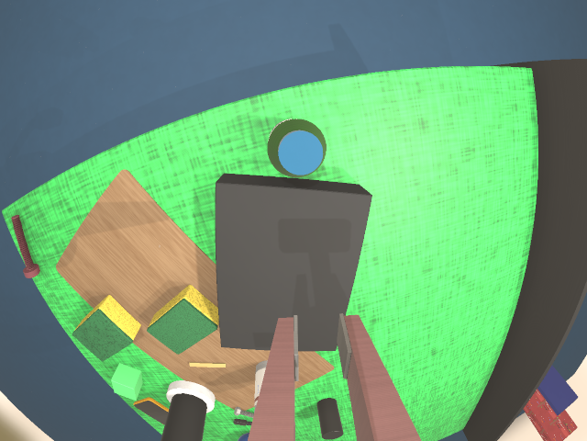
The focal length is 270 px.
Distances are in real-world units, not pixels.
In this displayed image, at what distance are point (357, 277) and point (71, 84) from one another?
1.274 metres

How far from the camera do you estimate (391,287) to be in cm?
34.8

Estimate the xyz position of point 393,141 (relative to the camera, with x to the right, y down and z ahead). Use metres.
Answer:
(0.109, -0.086, 0.279)

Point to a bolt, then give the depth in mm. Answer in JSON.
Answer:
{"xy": [25, 249], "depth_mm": 272}

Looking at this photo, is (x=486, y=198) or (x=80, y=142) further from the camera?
(x=80, y=142)

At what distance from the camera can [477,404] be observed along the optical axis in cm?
54.8

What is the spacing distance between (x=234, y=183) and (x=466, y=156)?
27.7 cm

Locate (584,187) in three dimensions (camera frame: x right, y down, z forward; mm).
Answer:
(387, -43, 214)

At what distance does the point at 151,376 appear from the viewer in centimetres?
39.2

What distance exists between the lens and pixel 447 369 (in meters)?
0.445

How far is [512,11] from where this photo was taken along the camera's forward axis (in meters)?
0.751

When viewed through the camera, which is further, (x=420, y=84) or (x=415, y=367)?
(x=415, y=367)

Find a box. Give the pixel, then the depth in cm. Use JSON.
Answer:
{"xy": [285, 256], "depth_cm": 26.7}

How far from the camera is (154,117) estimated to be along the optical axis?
0.879 m

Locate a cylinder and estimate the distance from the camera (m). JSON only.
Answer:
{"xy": [329, 419], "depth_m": 0.390}

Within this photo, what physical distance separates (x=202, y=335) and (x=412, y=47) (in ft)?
3.692

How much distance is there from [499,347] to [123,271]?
73.5 cm

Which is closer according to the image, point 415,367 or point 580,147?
point 580,147

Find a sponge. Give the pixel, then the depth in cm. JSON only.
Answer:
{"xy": [184, 321], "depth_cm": 30.1}

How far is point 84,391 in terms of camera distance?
1.476 m

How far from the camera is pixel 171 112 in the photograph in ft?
2.888

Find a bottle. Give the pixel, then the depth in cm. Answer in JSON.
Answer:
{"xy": [296, 147], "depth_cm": 17.7}
